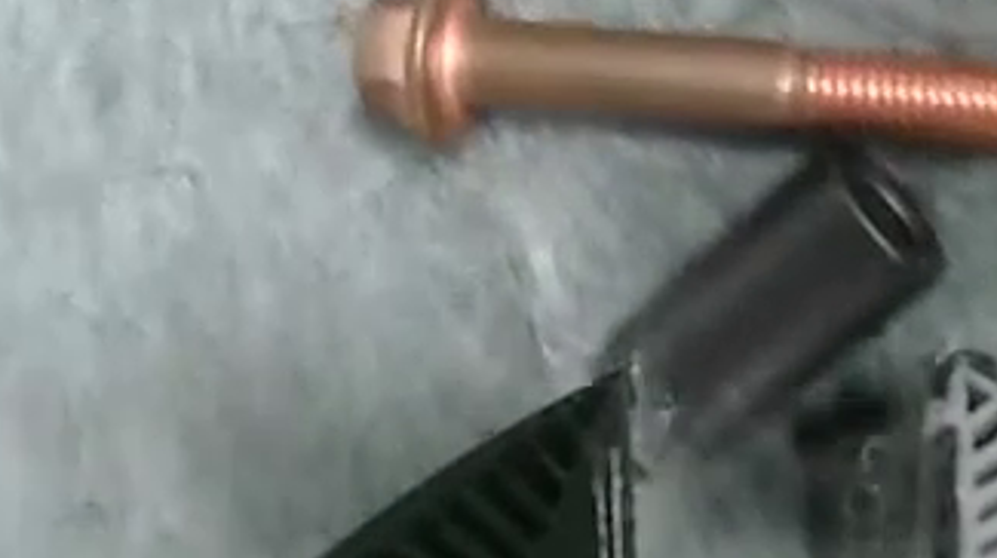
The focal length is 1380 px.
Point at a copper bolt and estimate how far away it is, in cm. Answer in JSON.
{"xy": [440, 59], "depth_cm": 14.5}
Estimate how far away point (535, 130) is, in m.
0.156
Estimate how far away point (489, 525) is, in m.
0.109
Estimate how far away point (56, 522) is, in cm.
19.0
